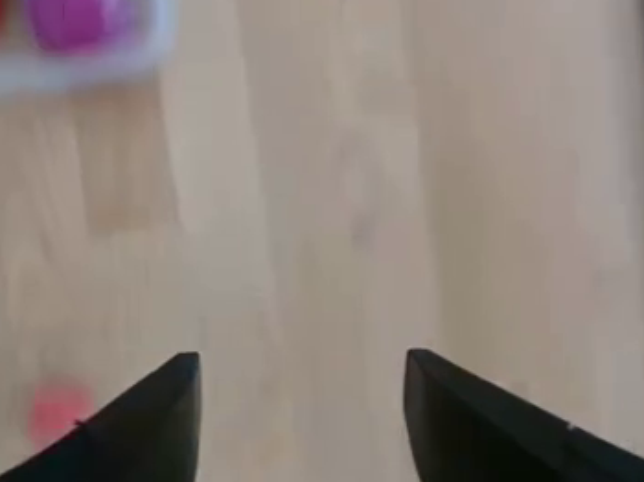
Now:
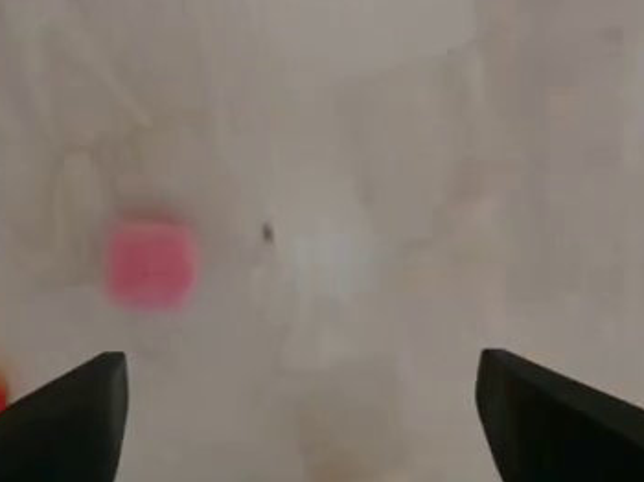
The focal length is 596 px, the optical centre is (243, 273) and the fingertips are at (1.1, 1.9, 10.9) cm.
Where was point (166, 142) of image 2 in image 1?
[84, 343]
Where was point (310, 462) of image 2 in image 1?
out of view
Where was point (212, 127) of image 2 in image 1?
[115, 339]
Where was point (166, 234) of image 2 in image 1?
[73, 396]
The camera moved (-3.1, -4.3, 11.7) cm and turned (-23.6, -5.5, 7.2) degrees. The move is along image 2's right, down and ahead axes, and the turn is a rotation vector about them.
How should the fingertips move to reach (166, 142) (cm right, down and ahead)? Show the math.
Same point in image 1: (84, 343)
Lens distortion: small
With the camera's turn undone = (84, 343) rotated by (23.6, 5.5, -7.2) degrees = (135, 110)
Disparity in y = 110 - 142 = -32 px
Pixels from centre = 110 - 273 = -163 px
Depth = (focal length * move down - pixels from centre * move ahead) / disparity = (596 * (-4.3) - (-163) * 11.7) / (-32) = (-2562.8 - (-1907.1)) / (-32) = -655.7 / (-32) = 20.5 cm
Right of the camera = (x - centre x) * depth / focal length = (166 - 243) * 20.5 / 596 = -2.6 cm
Down from the camera = (y - centre y) * depth / focal length = (142 - 273) * 20.5 / 596 = -4.5 cm
From the fingertips = (right, down, depth) - fingertips = (-2.6, -4.5, 20.5) - (1.1, 1.9, 10.9) = (-3.7, -6.4, 9.6) cm
Between the fingers? no
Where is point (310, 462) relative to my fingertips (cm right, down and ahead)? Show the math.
Same point in image 1: out of view, so can't triangulate
Depth by eye ~ 26.1 cm
Right of the camera = (x - centre x) * depth / focal length = (310 - 243) * 26.1 / 596 = 2.9 cm
Down from the camera = (y - centre y) * depth / focal length = (462 - 273) * 26.1 / 596 = 8.3 cm
From the fingertips = (right, down, depth) - fingertips = (2.9, 8.3, 26.1) - (1.1, 1.9, 10.9) = (1.8, 6.4, 15.2) cm
Between the fingers? no
